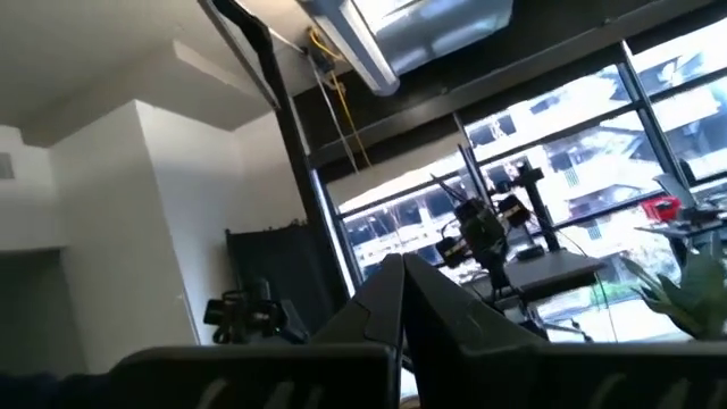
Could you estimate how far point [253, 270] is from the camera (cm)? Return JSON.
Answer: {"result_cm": 346.1}
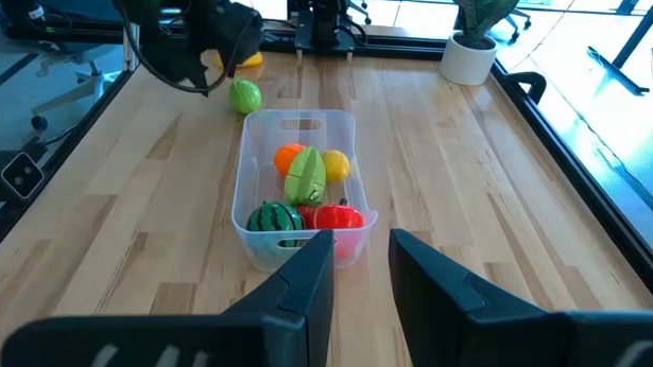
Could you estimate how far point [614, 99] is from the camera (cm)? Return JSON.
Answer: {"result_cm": 226.8}
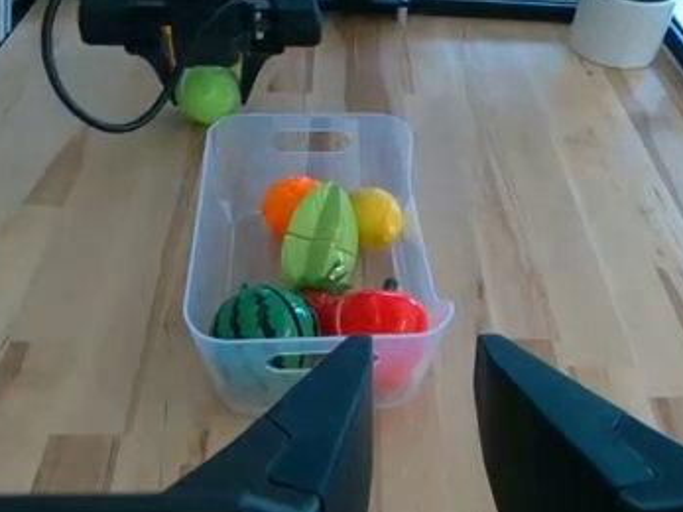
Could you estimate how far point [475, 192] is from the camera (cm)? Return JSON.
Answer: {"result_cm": 51.7}
